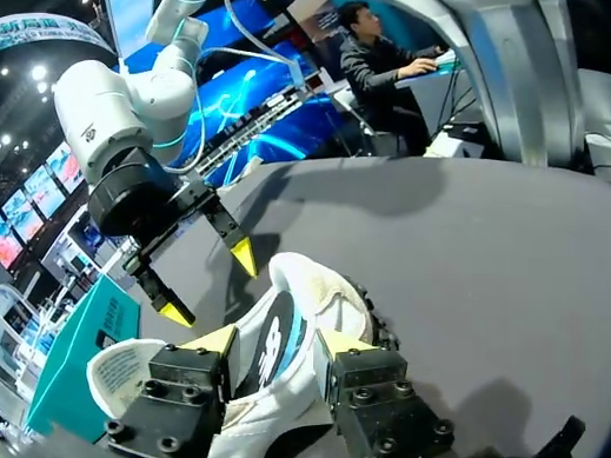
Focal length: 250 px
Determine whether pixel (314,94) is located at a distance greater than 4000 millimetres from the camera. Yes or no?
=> no
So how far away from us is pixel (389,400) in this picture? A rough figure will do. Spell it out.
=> sixty millimetres
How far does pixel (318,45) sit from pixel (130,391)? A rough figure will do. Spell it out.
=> five thousand one hundred eighty-two millimetres
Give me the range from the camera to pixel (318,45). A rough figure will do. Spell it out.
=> three thousand eight hundred seven millimetres
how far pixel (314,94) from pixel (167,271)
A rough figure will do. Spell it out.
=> two thousand four hundred eighty millimetres
